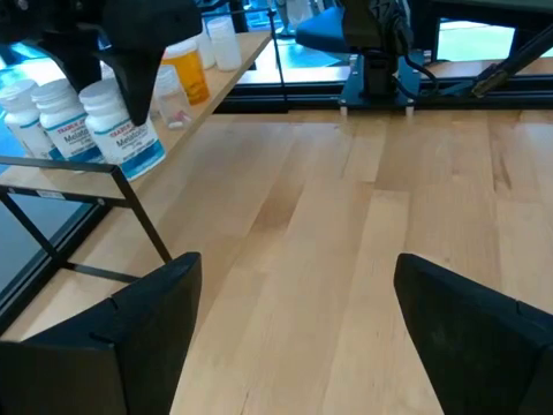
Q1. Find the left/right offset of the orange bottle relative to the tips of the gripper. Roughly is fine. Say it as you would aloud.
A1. Left: ten centimetres

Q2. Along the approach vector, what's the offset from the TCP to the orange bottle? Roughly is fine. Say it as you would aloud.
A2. Thirty-five centimetres

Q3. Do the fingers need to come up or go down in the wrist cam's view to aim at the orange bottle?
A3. Up

